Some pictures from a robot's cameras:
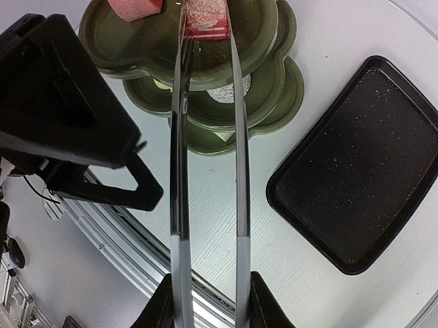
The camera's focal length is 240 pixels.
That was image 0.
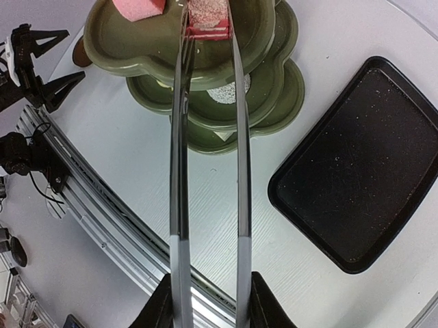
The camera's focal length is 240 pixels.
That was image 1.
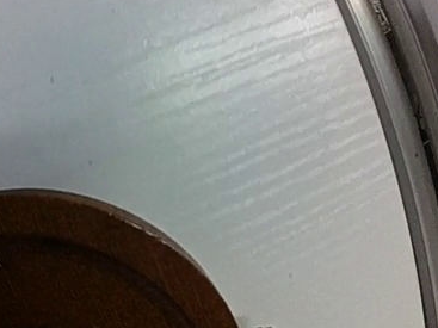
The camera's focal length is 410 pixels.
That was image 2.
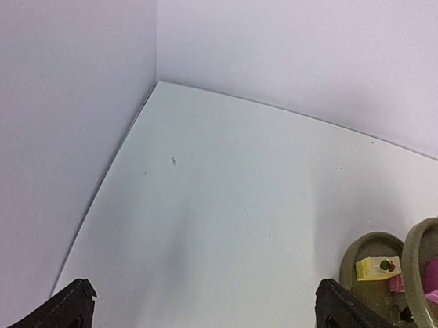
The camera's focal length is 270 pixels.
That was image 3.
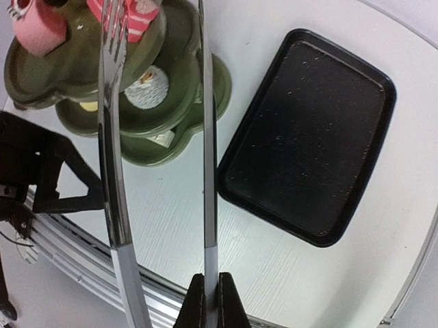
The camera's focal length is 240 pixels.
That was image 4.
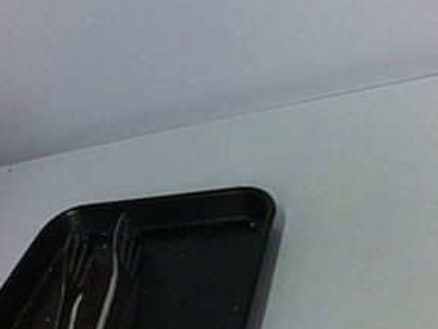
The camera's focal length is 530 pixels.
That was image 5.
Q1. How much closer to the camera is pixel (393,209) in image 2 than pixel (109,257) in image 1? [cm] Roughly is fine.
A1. 34 cm.

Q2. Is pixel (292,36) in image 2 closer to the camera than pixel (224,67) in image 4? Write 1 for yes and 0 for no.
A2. 1

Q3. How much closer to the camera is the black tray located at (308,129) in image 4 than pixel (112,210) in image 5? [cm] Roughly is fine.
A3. 12 cm.

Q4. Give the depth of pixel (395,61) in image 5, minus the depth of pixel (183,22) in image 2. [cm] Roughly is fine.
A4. 48 cm.

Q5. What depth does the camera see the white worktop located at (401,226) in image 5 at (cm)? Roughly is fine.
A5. 38 cm.

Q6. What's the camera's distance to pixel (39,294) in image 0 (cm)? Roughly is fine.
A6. 52 cm.

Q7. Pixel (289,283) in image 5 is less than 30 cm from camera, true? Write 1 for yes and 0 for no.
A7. 0

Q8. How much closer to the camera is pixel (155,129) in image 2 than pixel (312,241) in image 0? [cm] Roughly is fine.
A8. 25 cm.

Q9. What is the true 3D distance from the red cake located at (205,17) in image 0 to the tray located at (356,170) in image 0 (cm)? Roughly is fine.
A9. 35 cm.

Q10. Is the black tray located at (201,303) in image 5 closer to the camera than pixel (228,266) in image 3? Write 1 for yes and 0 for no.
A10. 0

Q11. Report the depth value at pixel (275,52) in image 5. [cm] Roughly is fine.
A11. 60 cm.

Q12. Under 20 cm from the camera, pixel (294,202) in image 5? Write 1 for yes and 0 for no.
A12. 0

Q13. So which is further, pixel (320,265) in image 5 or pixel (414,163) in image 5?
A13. Pixel (414,163) in image 5.

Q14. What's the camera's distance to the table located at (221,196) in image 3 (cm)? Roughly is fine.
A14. 39 cm.

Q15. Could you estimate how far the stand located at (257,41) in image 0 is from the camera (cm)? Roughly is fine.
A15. 15 cm.

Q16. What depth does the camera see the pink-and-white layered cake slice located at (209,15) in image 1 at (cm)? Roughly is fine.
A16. 13 cm.

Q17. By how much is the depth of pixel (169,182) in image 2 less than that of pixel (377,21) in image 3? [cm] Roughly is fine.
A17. 27 cm.

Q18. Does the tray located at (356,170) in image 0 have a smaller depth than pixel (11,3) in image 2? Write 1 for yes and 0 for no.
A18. 0

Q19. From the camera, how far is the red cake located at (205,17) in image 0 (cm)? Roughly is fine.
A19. 13 cm.

